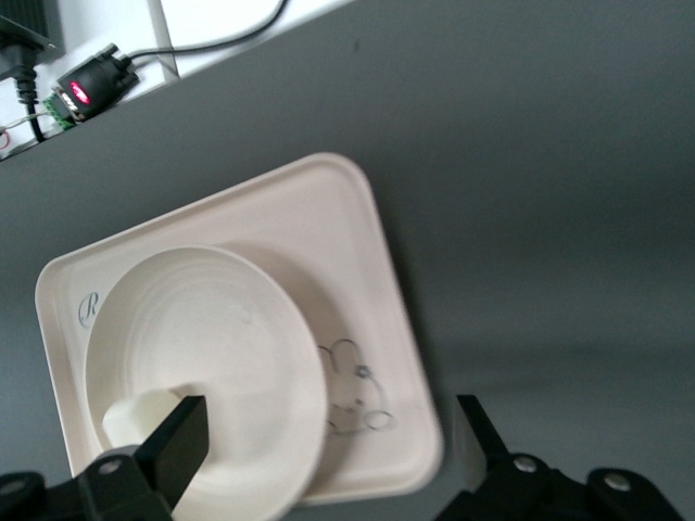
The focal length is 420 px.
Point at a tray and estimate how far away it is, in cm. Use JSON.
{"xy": [358, 250], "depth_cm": 27.9}
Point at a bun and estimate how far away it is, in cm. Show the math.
Location: (136, 418)
Edge pixels: (110, 440), (160, 390)
Size in pixels = sqrt((160 - 110)^2 + (440 - 390)^2) = 71 px
Real size ≈ 5.2 cm
Depth = focal length * real size / size in pixels = 420 * 5.2 / 71 = 30.8 cm
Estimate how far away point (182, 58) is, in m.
0.338
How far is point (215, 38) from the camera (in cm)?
33.0
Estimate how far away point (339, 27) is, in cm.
28.6
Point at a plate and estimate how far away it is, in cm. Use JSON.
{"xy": [206, 326], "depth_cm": 31.7}
